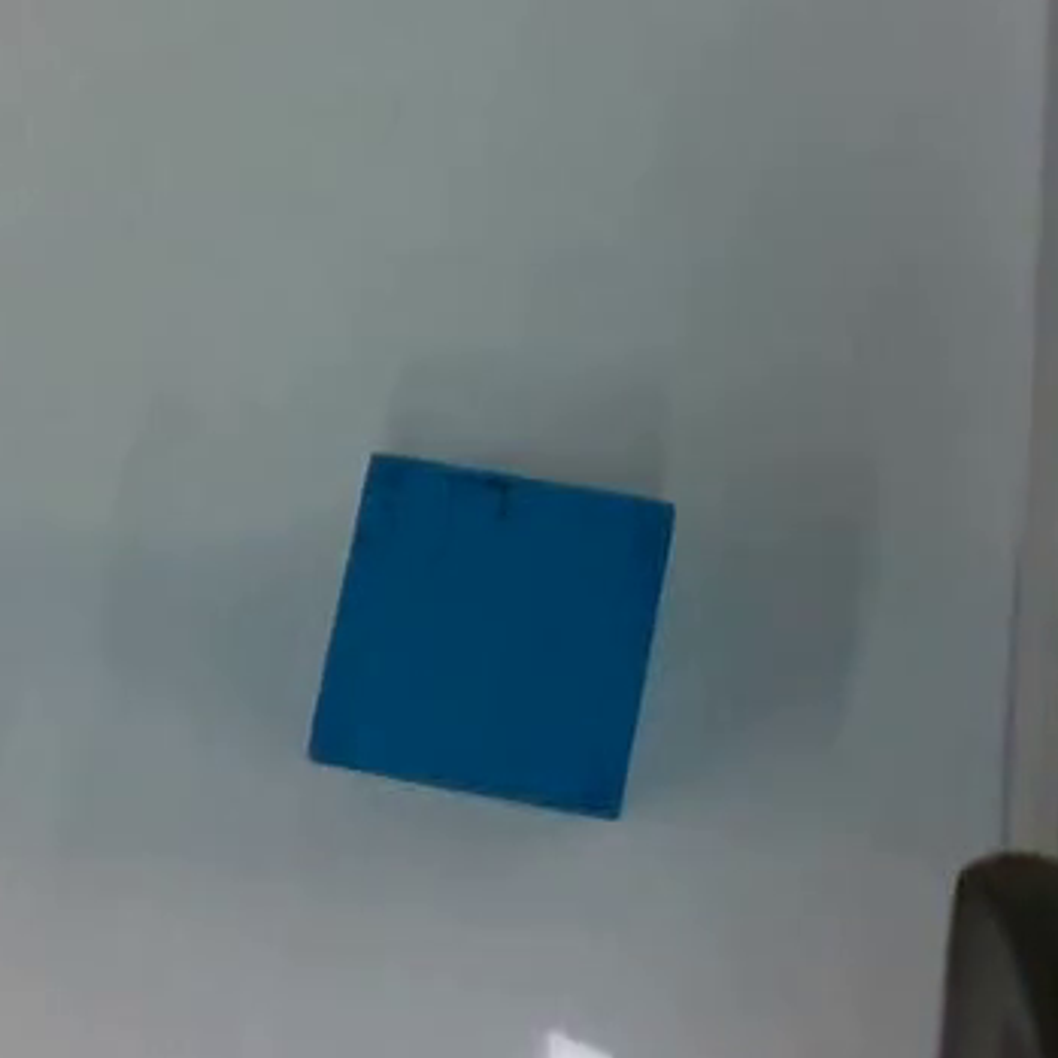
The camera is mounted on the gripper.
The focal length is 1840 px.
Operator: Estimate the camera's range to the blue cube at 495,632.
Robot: 28.4 cm
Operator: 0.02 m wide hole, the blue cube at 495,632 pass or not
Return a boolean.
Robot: False
